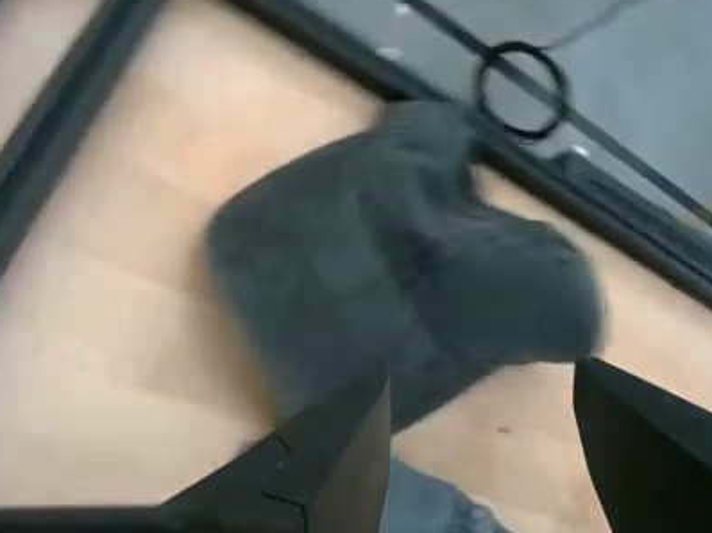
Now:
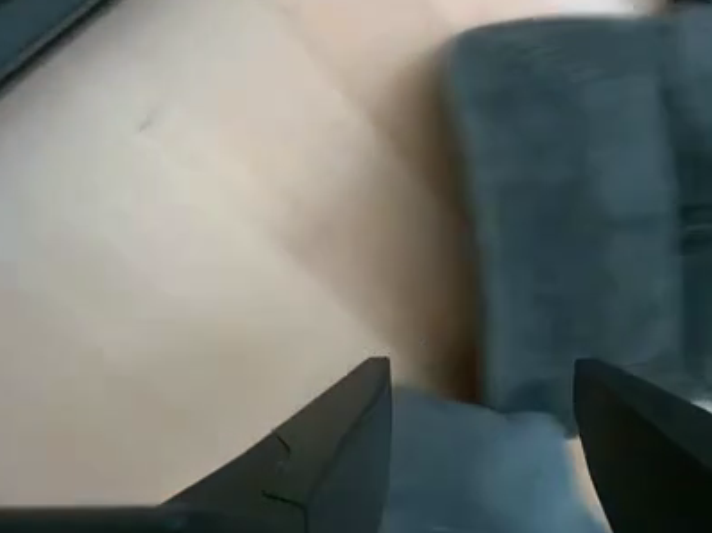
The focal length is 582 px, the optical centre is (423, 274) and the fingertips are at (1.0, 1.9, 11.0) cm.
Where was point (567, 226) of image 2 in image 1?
[311, 311]
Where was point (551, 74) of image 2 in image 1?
[276, 219]
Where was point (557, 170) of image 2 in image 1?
[287, 284]
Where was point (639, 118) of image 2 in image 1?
[345, 223]
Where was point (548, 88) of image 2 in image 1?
[276, 227]
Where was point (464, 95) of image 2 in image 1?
[219, 258]
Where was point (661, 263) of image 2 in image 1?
[395, 303]
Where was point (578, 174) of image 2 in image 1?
[306, 278]
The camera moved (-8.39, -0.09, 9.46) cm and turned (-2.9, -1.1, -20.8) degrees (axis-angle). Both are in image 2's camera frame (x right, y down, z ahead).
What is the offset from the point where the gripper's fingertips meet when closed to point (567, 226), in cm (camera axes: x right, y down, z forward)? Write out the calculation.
In image 1: (311, 311)
Lens distortion: small
Without the rotation = (311, 311) rotated by (2.9, 1.1, 20.8) degrees = (322, 242)
Disparity in x = 322 - 567 = -245 px
Pixels from centre = 322 - 423 = -101 px
Depth = (focal length × move right - pixels from centre × move ahead) / disparity = (582 × (-8.39) - (-101) × 9.46) / (-245) = (-4882.98 - (-955.46)) / (-245) = -3927.52 / (-245) = 16.0 cm
Right of the camera = (x - centre x) × depth / focal length = (567 - 423) × 16.0 / 582 = 4.0 cm
Down from the camera = (y - centre y) × depth / focal length = (226 - 274) × 16.0 / 582 = -1.3 cm
From the fingertips = (right, down, depth) - fingertips = (4.0, -1.3, 16.0) - (1.0, 1.9, 11.0) = (3.0, -3.2, 5.0) cm
If I closed now, would that point be between the fingertips? no
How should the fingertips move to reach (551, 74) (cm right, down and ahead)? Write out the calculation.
In image 1: (276, 219)
Lens distortion: small
Without the rotation = (276, 219) rotated by (2.9, 1.1, 20.8) degrees = (321, 143)
Disparity in x = 321 - 551 = -230 px
Pixels from centre = 321 - 423 = -102 px
Depth = (focal length × move right - pixels from centre × move ahead) / disparity = (582 × (-8.39) - (-102) × 9.46) / (-230) = (-4882.98 - (-964.92)) / (-230) = -3918.06 / (-230) = 17.0 cm
Right of the camera = (x - centre x) × depth / focal length = (551 - 423) × 17.0 / 582 = 3.7 cm
Down from the camera = (y - centre y) × depth / focal length = (74 - 274) × 17.0 / 582 = -5.8 cm
From the fingertips = (right, down, depth) - fingertips = (3.7, -5.8, 17.0) - (1.0, 1.9, 11.0) = (2.7, -7.7, 6.0) cm
If I closed now, would that point be between the fingertips? no
